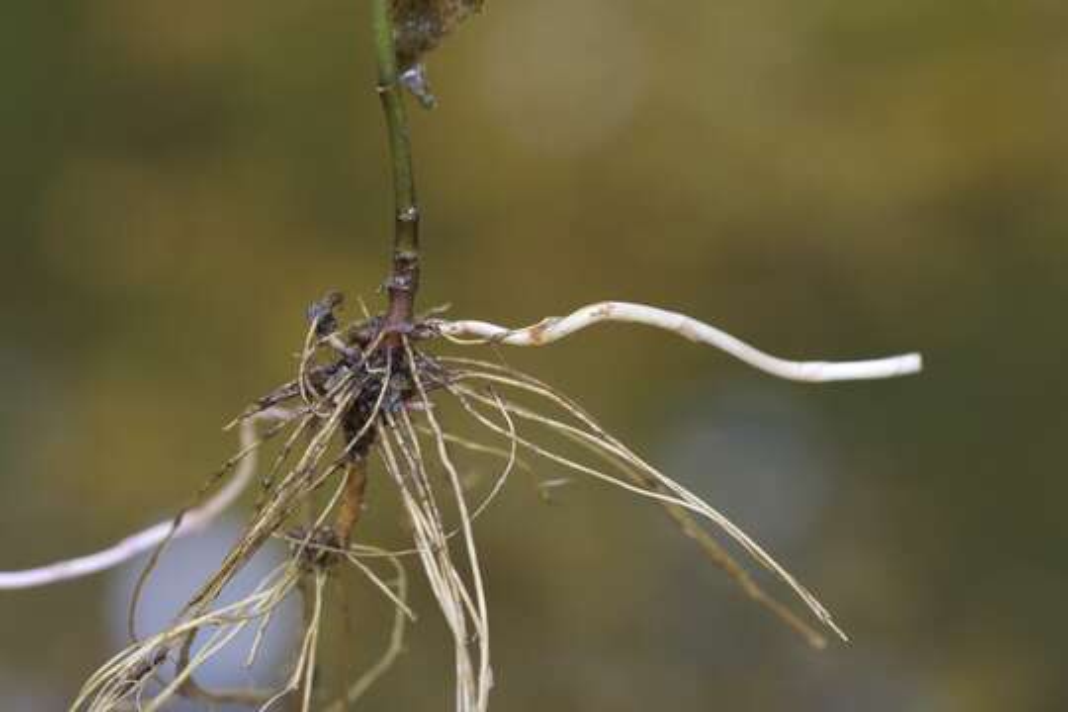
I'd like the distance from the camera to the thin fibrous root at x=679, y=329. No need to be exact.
From the viewpoint of this photo, the thin fibrous root at x=679, y=329 is 21 cm away.
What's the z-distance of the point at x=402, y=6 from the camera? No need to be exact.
The camera is separated from the point at x=402, y=6 by 21 cm.
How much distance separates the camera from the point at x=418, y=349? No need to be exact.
The camera is separated from the point at x=418, y=349 by 23 cm.
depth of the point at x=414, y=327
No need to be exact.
The depth of the point at x=414, y=327 is 22 cm.
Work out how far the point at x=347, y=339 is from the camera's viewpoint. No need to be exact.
The depth at the point at x=347, y=339 is 23 cm.
